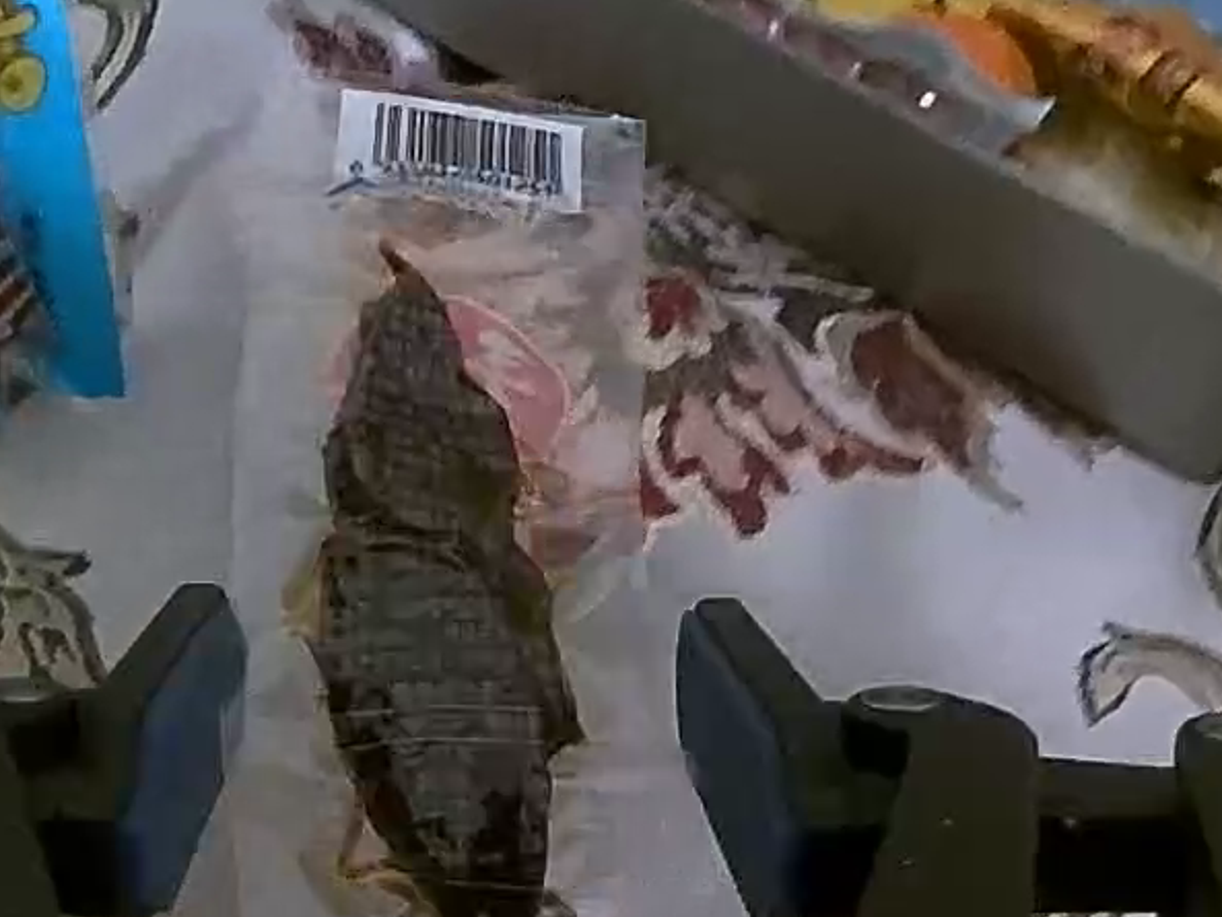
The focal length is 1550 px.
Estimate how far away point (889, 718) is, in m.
0.10
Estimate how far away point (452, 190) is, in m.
0.18
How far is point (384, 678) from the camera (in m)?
0.14
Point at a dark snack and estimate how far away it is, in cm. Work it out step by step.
Position in the image: (439, 660)
Edge pixels: (320, 668), (551, 616)
Span in pixels = √((551 - 320)² + (668 - 616)²) = 237 px
Actual span ≈ 2.2 cm
Distance = focal length · actual span / span in pixels = 1550 · 2.2 / 237 = 14.4 cm
